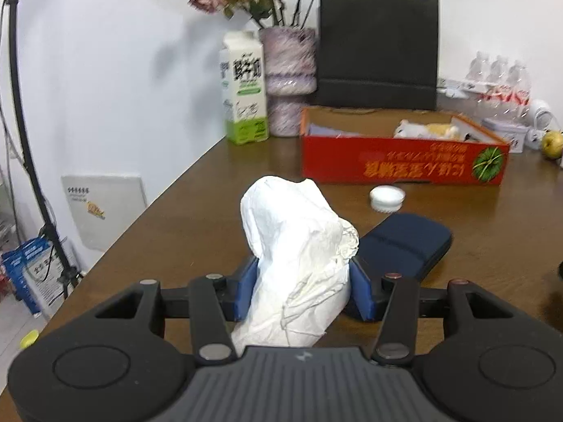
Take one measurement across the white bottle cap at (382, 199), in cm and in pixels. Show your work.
True size ≈ 4.1 cm
Edge pixels: (370, 199), (404, 199)
Apparent size = 404 - 370 = 34 px
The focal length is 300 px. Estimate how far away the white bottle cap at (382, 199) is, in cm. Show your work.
Depth = focal length · true size / apparent size = 300 · 4.1 / 34 = 36.2 cm
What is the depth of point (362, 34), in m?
0.56
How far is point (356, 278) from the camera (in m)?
0.13
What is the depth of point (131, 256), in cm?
27.2
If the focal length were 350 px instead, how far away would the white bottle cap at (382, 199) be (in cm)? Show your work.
Depth = focal length · true size / apparent size = 350 · 4.1 / 34 = 42.2 cm
